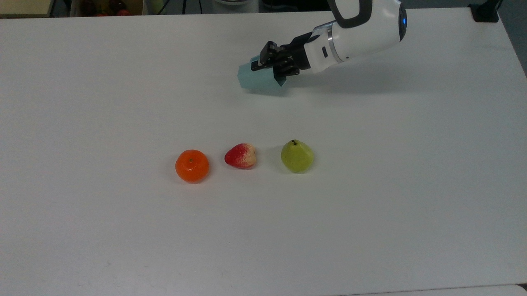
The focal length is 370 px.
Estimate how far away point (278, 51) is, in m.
0.818
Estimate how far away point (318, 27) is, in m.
0.771
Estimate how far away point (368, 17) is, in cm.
69.1
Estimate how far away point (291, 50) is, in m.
0.802
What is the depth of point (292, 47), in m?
0.802
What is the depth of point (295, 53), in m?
0.798
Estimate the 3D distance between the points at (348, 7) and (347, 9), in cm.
0.3
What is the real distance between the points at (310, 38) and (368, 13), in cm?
11.8
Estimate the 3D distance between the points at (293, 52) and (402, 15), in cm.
22.8
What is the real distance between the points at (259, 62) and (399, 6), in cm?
33.5
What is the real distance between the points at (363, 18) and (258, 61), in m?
0.279
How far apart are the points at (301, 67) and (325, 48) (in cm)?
9.1
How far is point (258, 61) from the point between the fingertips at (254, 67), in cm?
3.0
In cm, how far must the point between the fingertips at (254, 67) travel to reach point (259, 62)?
3.1
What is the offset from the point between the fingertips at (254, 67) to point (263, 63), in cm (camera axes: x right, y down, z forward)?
2.3, 0.0, -4.0
